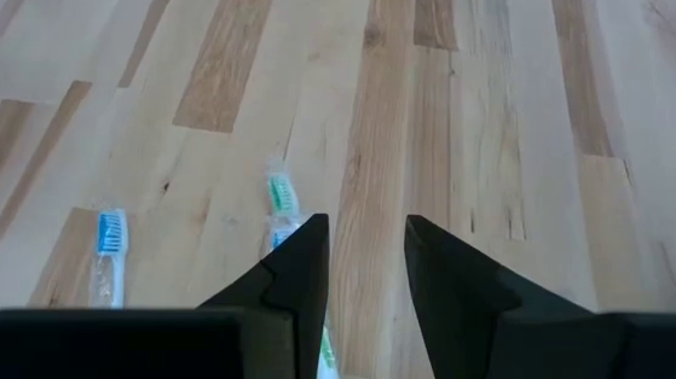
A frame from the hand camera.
Relative to the gripper, the toothbrush located at [114, 227] is on the left.
The fingertips would draw level with the toothbrush located at [114, 227] after a forward move of 0.12 m.
